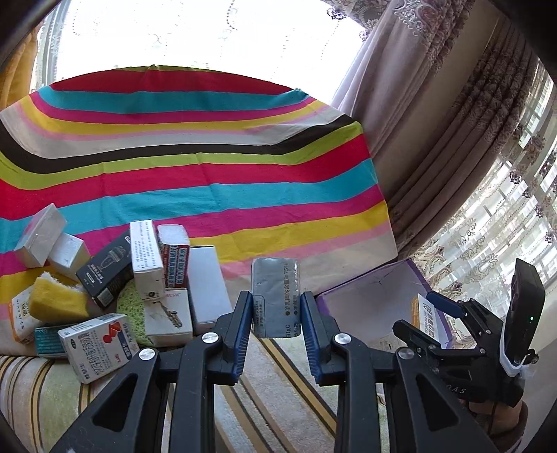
how wide is the grey packet near (276, 296), more than 6 cm? Answer in JSON. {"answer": false}
Is the grey packet near (276, 296) or the black carton near (104, 279) the nearer one? Answer in JSON. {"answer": "grey packet"}
Depth to the striped cloth near (209, 181), please. (Unit: cm) Answer in JSON. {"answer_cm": 35.2}
How long is the grey packet near (276, 296), measured along its longest visible side, in cm? Answer in JSON. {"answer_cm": 4.4}
Say the depth of the red-and-blue carton near (176, 260). (Unit: cm) Answer in JSON. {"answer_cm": 17.8}
Estimate how far the red-and-blue carton near (176, 260) lies from the grey packet near (276, 296) in the physical scene. (Unit: cm) Answer in JSON. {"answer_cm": 11.1}
Distance of the white box near (209, 289) from the lens, in cm? Answer in JSON. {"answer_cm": 19.6}
